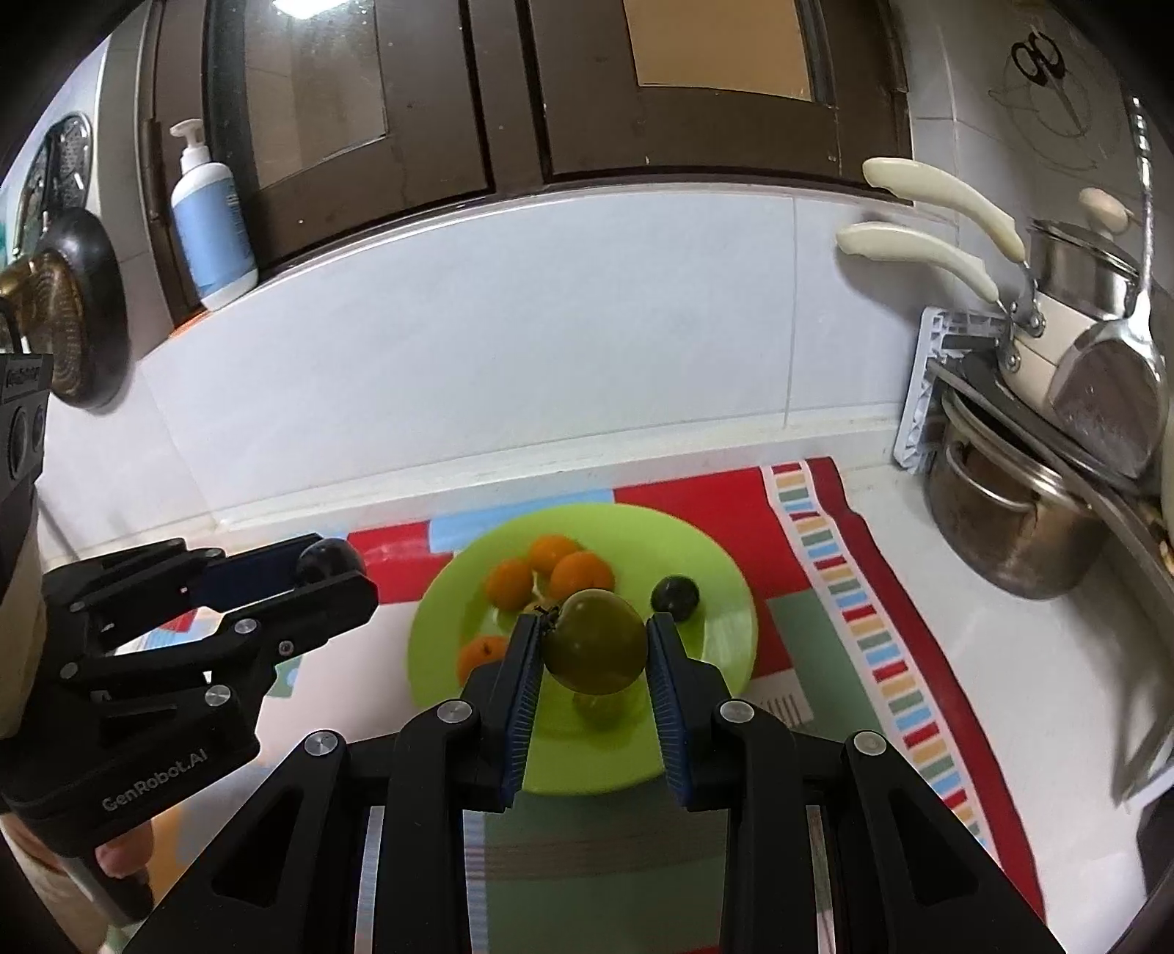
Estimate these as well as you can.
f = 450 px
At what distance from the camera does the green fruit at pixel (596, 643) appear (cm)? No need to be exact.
11 centimeters.
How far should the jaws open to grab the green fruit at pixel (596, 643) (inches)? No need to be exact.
1 inch.
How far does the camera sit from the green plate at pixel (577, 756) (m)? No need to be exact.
0.21 meters.
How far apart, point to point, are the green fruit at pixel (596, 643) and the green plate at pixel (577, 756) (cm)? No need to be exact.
14 centimeters.
